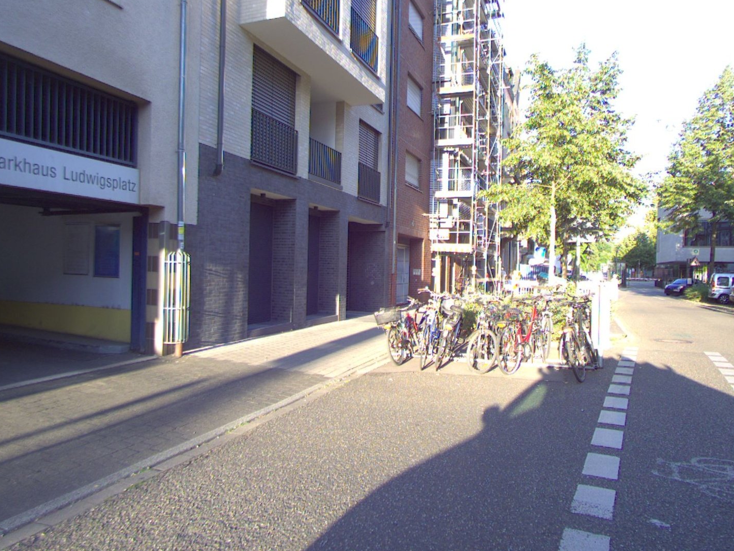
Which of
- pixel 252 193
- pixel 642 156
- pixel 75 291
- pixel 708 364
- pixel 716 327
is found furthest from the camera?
pixel 642 156

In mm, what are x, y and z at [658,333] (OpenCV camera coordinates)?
(7149, 1361, 12345)

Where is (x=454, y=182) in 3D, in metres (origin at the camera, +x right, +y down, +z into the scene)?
(3.68, -3.74, 21.33)

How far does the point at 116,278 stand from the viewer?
28.9ft

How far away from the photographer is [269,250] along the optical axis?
38.7ft

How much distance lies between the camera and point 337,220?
1380 centimetres

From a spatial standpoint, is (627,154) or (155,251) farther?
(627,154)

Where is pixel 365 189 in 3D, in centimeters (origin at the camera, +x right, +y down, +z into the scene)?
(-3, -250, 1540)

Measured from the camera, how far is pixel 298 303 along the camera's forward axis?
11818mm

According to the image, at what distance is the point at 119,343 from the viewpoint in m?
8.38

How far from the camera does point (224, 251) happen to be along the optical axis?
30.8 ft

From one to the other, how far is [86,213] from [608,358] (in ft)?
30.4

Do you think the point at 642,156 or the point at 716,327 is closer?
the point at 716,327

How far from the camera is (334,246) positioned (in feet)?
45.4

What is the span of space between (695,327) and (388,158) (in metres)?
10.2

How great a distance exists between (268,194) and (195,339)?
12.6 feet

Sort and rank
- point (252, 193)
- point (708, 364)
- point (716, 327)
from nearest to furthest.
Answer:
point (708, 364) → point (252, 193) → point (716, 327)

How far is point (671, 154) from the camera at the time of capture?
112 feet

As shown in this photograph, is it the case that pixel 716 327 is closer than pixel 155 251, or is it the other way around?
pixel 155 251

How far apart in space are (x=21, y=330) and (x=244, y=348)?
406 cm

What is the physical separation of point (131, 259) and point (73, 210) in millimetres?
1468

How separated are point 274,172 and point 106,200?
12.5 ft

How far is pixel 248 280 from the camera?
10.1m
